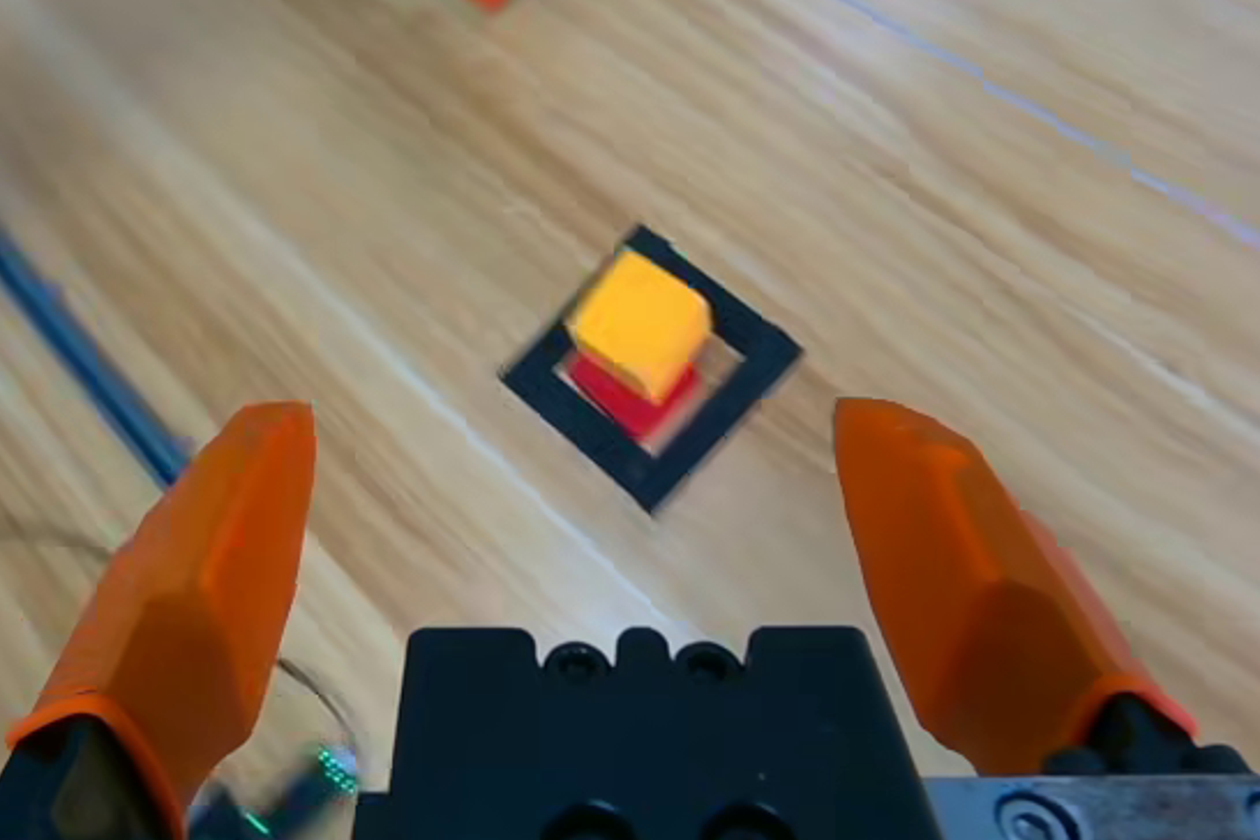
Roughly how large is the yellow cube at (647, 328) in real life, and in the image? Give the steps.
Real span ≈ 4.9 cm
Opposite edges: (591, 289), (691, 359)
Apparent span = √((691 - 591)² + (359 - 289)²) = 122 px
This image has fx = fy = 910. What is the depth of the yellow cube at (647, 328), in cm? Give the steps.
Distance from the camera = focal length · real span / apparent span = 910 · 4.9 / 122 = 36.5 cm
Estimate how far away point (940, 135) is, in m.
0.421
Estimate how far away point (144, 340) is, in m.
0.498
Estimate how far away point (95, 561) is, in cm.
46.9
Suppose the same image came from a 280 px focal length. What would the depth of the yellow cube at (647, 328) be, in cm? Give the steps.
Distance from the camera = focal length · real span / apparent span = 280 · 4.9 / 122 = 11.2 cm
